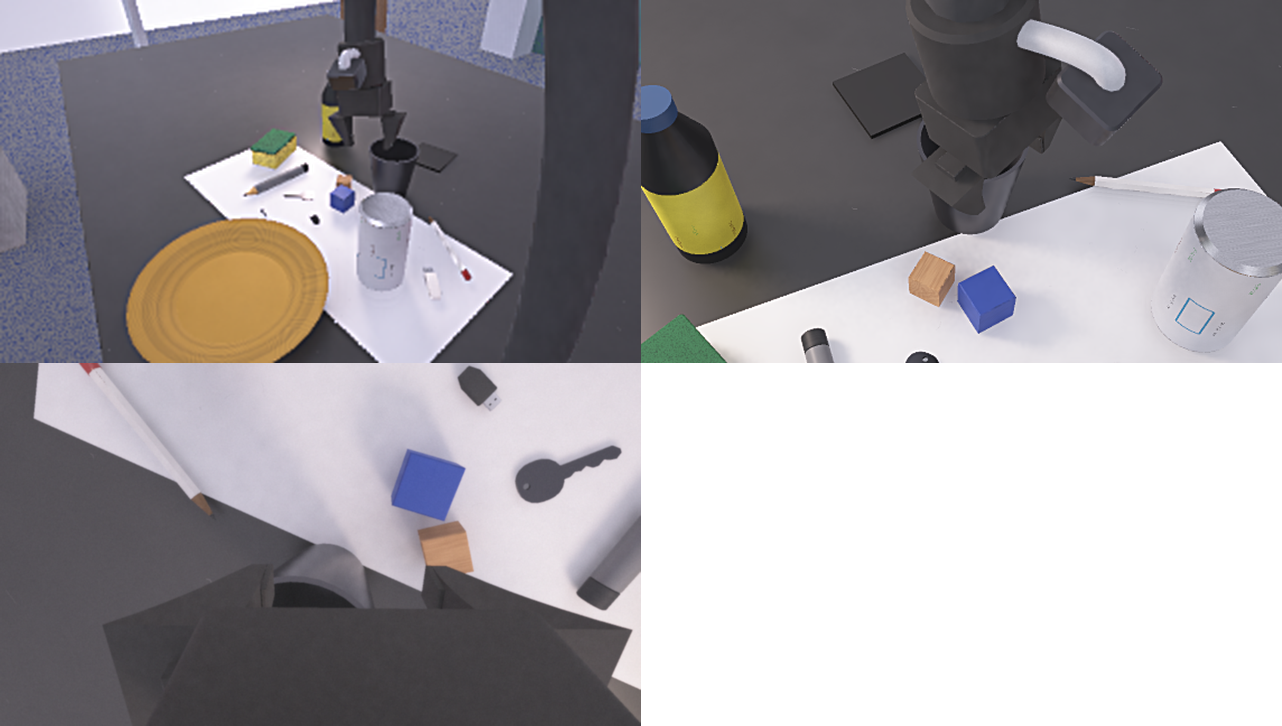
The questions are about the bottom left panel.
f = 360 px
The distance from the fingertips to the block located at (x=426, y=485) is 9.4 centimetres.
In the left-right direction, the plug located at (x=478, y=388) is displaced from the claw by 7.8 centimetres to the right.
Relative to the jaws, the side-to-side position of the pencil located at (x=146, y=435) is 12.7 centimetres to the left.
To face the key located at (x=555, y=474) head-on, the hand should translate 12.7 centimetres to the right and 1.6 centimetres up.
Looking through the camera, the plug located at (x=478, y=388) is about 20.1 centimetres away.
